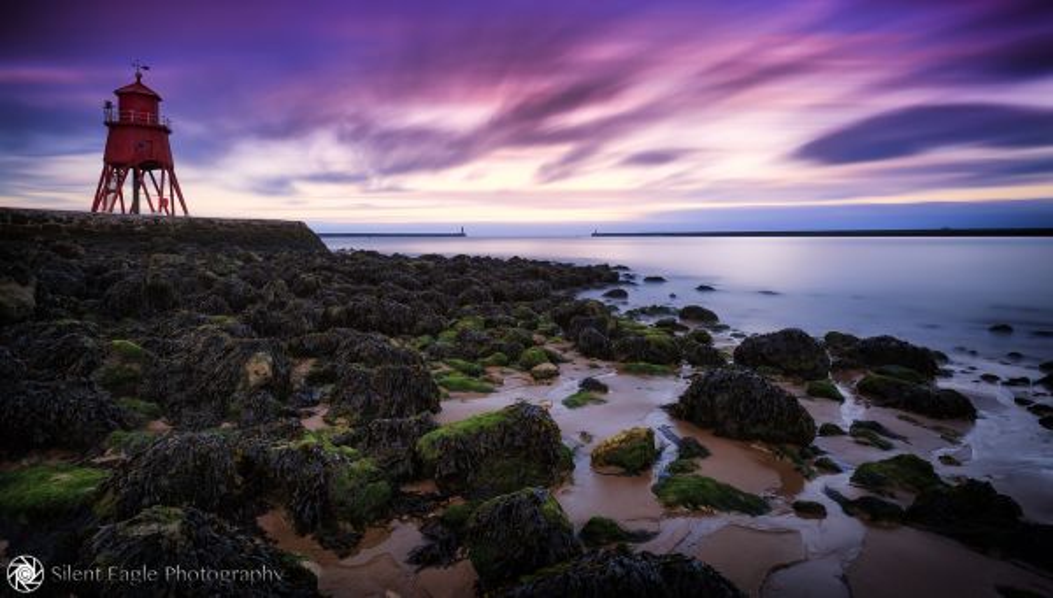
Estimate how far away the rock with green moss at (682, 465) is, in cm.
442.6
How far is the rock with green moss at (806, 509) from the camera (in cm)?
379.1
